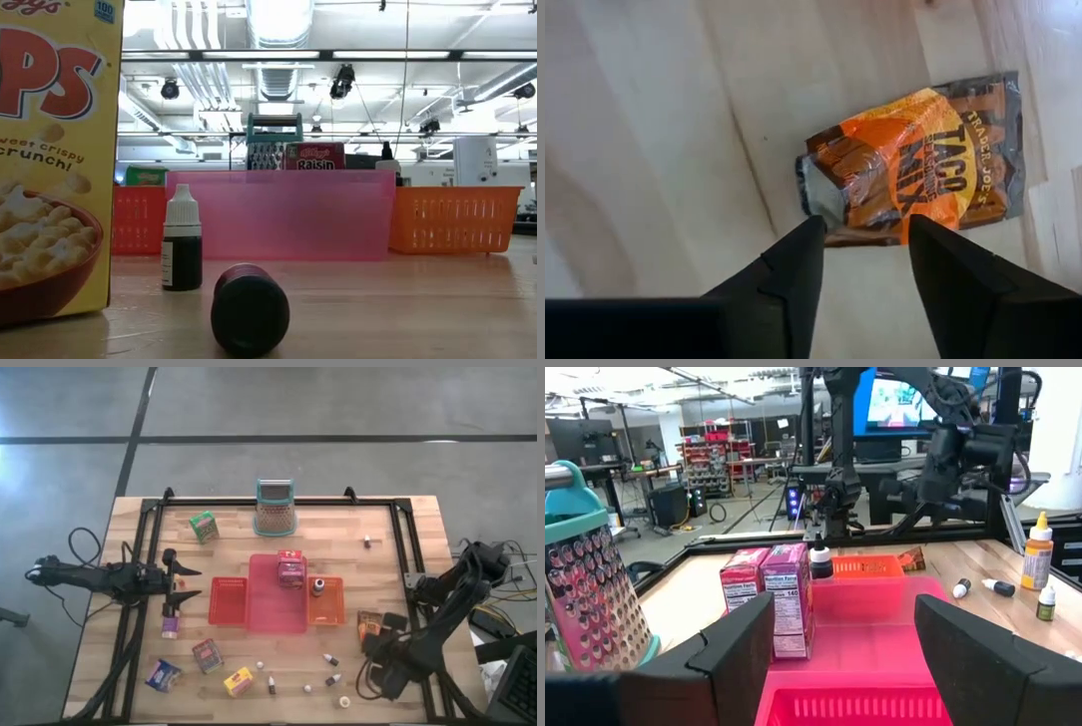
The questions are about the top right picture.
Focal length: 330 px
Approach-axis distance from fingertips to the orange packet at (919, 168), please.
(A) 2.7 centimeters (B) 7.9 centimeters (C) 4.6 centimeters
C

How much should the claw move across and up or down to aim at the orange packet at (919, 168)?
(A) right: 2.4 centimeters / up: 0.6 centimeters (B) left: 2.4 centimeters / up: 0.6 centimeters
A

